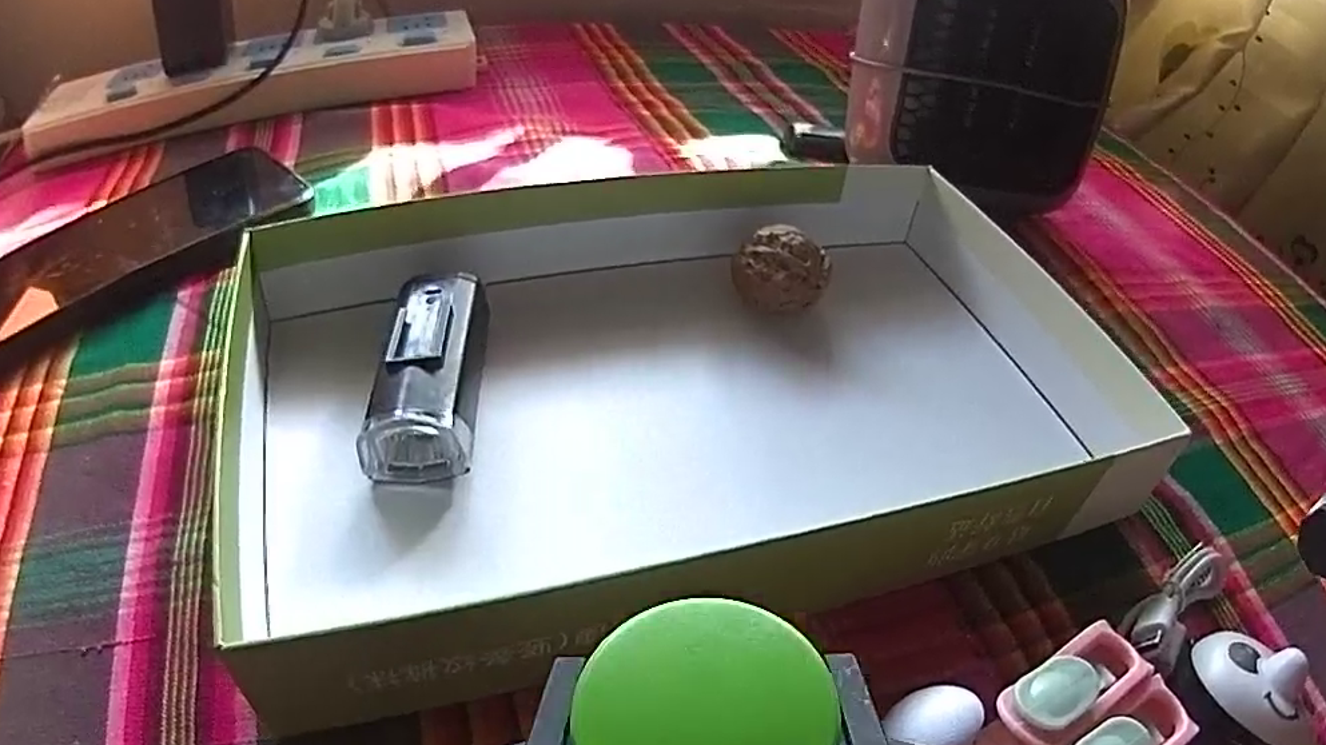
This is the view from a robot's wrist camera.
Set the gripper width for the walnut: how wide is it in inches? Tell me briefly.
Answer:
I'd say 1 inch.
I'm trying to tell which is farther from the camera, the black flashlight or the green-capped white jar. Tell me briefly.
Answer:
That's the black flashlight.
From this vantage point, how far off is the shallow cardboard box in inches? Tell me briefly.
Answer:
9 inches from the camera.
